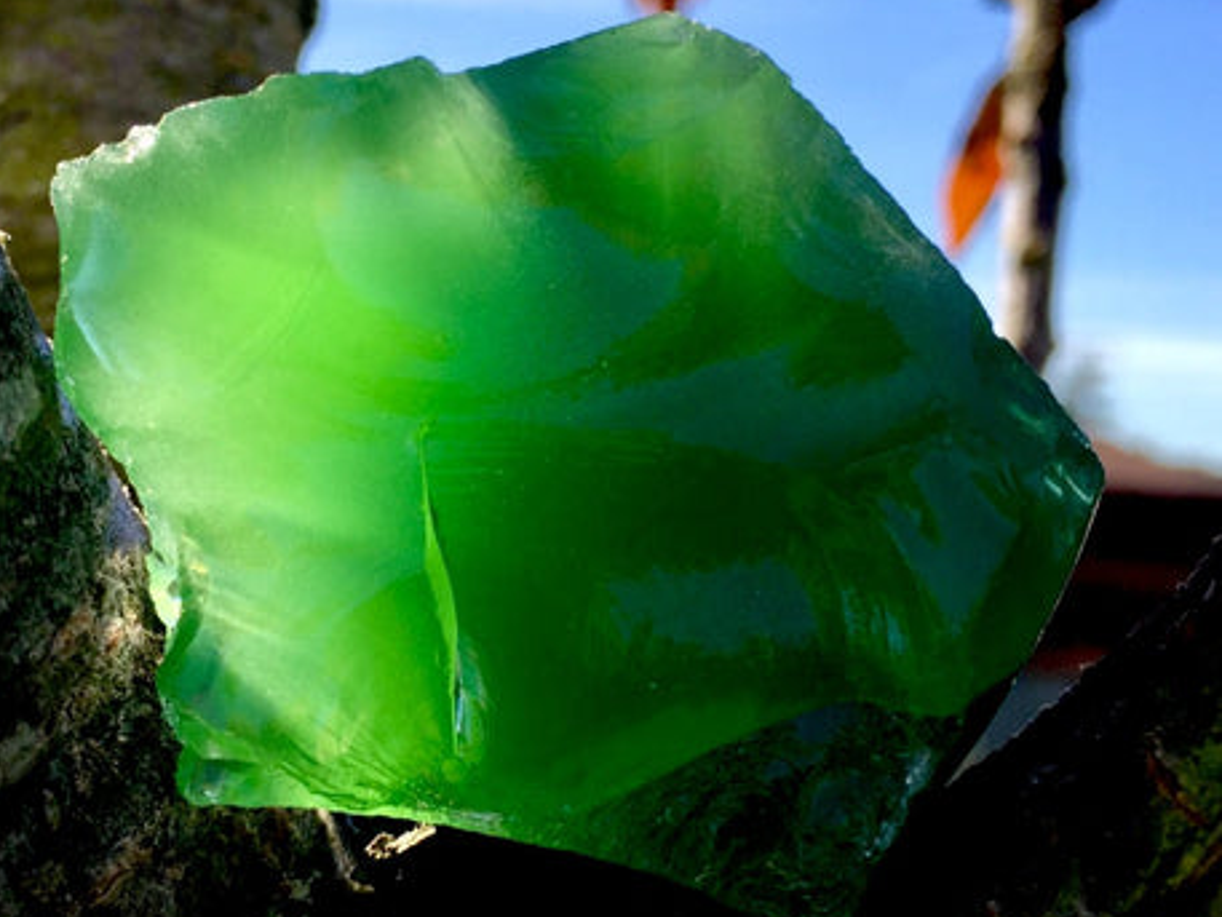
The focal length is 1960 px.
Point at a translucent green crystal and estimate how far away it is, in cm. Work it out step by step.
Location: (568, 458)
Edges: (62, 241), (1017, 659)
Apparent span = √((1017 - 62)² + (659 - 241)²) = 1042 px
Actual span ≈ 9.5 cm
Depth = focal length × actual span / apparent span = 1960 × 9.5 / 1042 = 17.9 cm
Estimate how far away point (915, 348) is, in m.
0.179
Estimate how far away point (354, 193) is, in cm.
17.9
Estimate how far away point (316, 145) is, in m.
0.179
